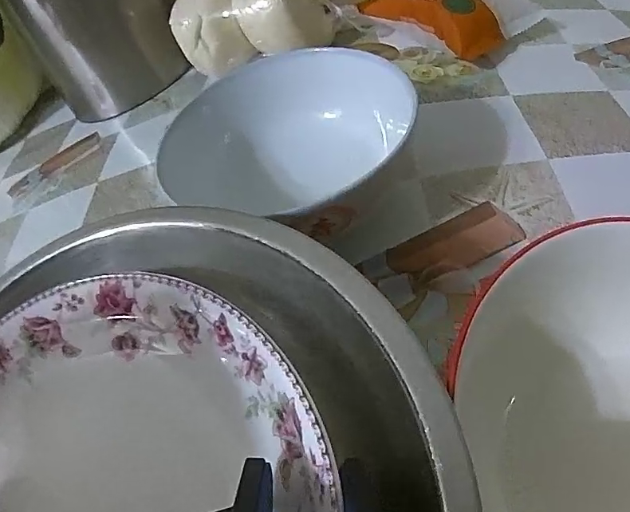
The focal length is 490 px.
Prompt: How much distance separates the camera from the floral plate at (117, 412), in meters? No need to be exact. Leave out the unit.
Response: 0.16

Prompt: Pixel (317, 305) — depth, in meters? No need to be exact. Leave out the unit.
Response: 0.13

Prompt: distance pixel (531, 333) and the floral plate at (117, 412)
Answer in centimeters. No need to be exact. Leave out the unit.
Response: 14

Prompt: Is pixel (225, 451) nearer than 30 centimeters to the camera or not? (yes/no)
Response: Yes

